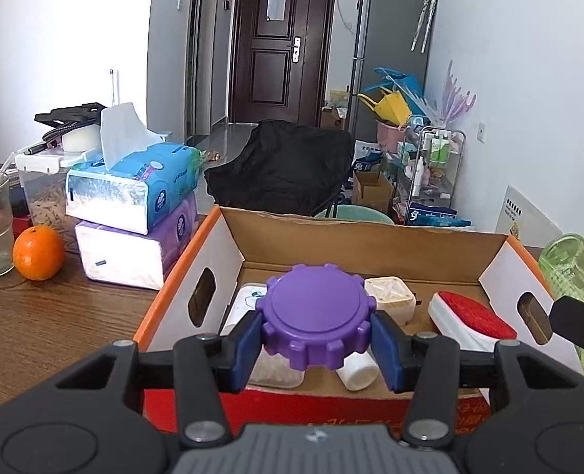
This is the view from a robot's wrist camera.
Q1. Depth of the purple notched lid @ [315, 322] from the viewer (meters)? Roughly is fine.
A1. 0.14 meters.

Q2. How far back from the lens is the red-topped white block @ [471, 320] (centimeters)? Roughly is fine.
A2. 26 centimeters.

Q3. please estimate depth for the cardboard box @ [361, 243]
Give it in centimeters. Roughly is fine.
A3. 39 centimeters.

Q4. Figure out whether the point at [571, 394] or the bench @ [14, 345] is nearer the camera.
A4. The point at [571, 394].

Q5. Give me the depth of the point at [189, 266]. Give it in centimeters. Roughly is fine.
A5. 29 centimeters.

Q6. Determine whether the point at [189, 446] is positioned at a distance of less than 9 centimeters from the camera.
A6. Yes.

